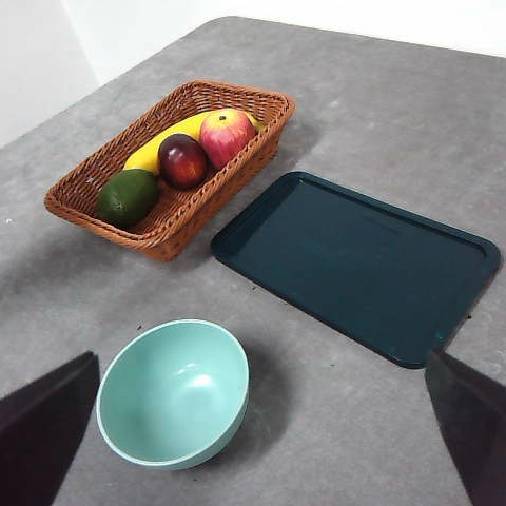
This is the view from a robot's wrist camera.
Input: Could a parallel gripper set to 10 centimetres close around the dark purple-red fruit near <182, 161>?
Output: yes
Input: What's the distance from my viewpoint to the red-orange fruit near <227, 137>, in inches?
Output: 22.3 inches, roughly.
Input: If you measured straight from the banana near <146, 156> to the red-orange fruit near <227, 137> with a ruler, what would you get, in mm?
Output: The distance is about 113 millimetres.
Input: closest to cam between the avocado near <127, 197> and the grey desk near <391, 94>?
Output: The avocado sits closer.
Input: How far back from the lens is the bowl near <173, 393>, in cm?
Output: 40.9 centimetres.
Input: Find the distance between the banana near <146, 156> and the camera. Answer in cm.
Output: I'd estimate 60.5 centimetres.
